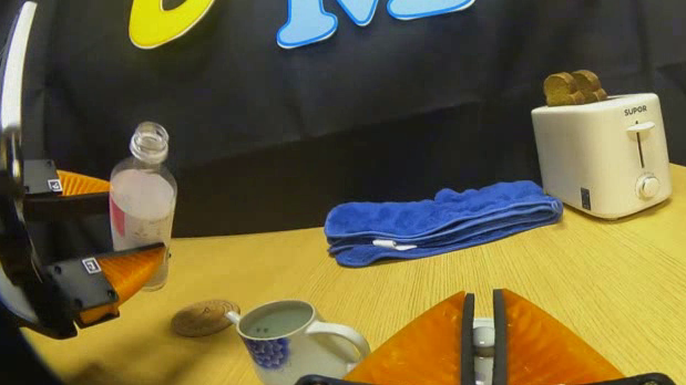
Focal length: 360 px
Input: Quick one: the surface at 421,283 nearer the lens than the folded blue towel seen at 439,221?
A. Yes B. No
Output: A.
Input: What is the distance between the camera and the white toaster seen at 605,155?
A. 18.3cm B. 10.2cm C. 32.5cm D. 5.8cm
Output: C.
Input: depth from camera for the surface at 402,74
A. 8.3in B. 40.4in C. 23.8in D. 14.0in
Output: C.
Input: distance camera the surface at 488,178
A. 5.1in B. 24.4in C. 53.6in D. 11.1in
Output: B.
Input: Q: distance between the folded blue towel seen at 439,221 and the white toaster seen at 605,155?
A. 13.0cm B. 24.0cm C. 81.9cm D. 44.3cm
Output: B.
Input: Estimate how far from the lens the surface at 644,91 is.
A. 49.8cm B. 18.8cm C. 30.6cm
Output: A.
